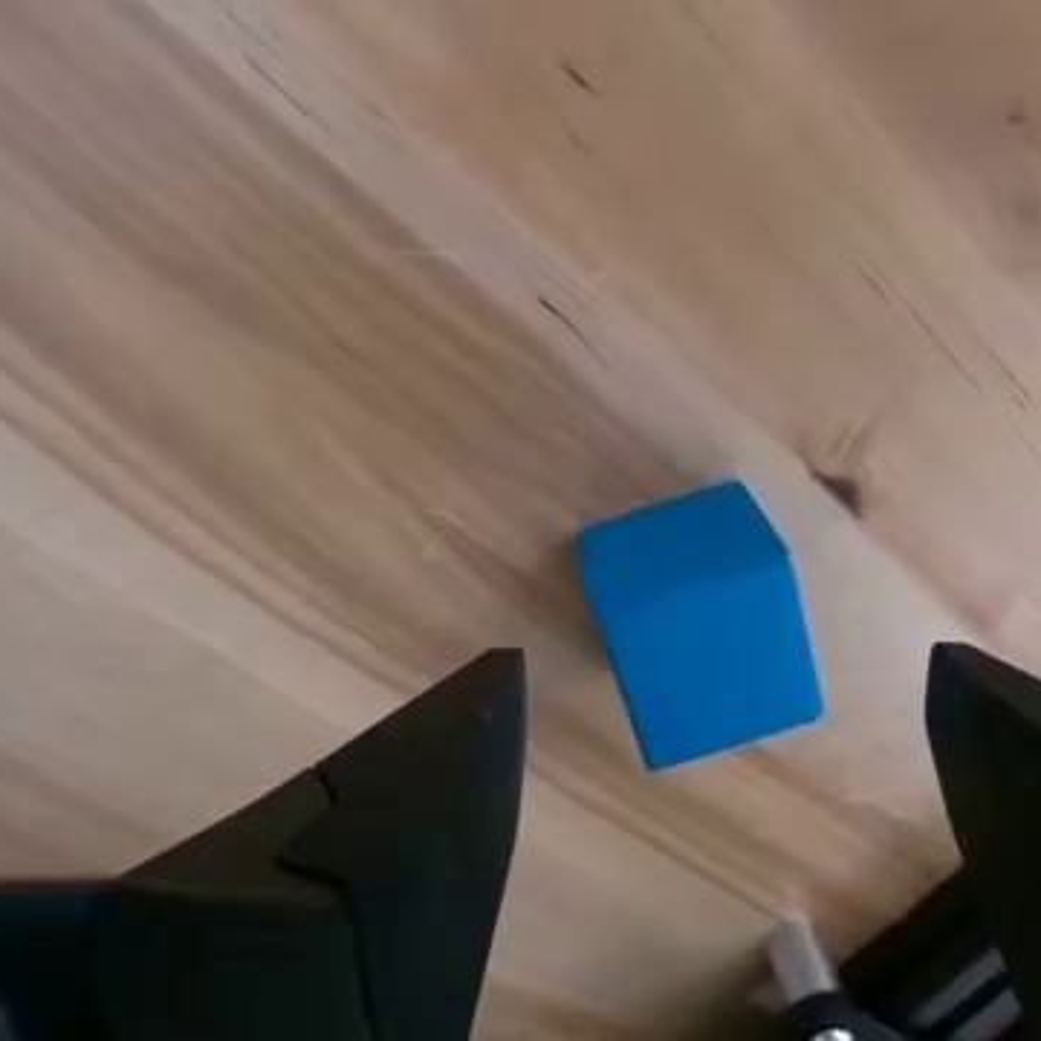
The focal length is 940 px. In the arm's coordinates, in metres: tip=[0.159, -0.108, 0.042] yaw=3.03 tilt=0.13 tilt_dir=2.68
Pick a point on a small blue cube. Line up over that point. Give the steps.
Small blue cube: at (683, 565)
Where the gripper would land: (699, 573)
Offset right in the image ≈ -0.002 m
Offset up in the image ≈ -0.001 m
Image right, in the arm's axes = (cos(yaw), sin(yaw)) = (cos(3.03), sin(3.03)) = (-0.994, 0.111)
Image up, in the arm's axes = (-sin(yaw), cos(yaw)) = (-0.111, -0.994)
Move = offset right × image right + offset up × image up = -0.002 × (-0.994, 0.111) + (-0.001) × (-0.111, -0.994) = (0.002, 0.001) m
Target = tip + move = (0.159, -0.108) + (0.002, 0.001) = (0.161, -0.107) m
Distance to move = √(0.002² + 0.001²) = 0.002 m
Lined up to begin with (within 0.02 m)? 0.002 < 0.02, so yes
